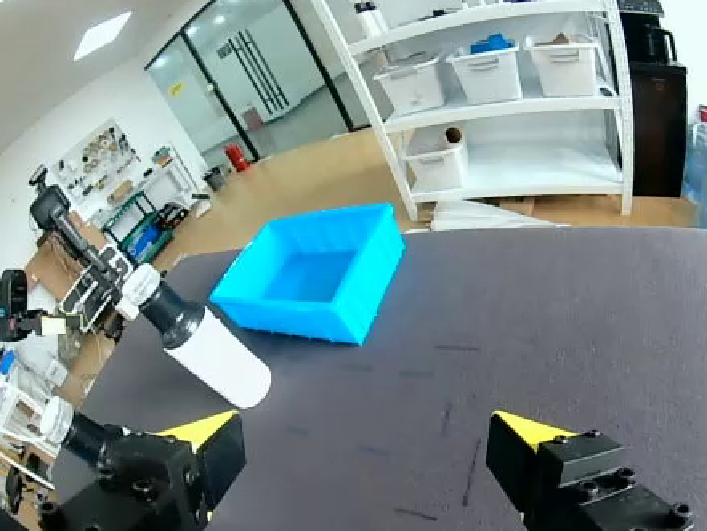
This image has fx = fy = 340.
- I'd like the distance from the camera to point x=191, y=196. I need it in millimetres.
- roughly 4691 millimetres
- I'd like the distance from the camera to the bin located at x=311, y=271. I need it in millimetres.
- roughly 503 millimetres
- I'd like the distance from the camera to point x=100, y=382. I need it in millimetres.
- roughly 609 millimetres
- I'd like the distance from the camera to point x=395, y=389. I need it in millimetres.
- roughly 309 millimetres
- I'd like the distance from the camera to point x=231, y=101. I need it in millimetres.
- roughly 4151 millimetres
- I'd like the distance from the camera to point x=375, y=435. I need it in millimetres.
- roughly 280 millimetres
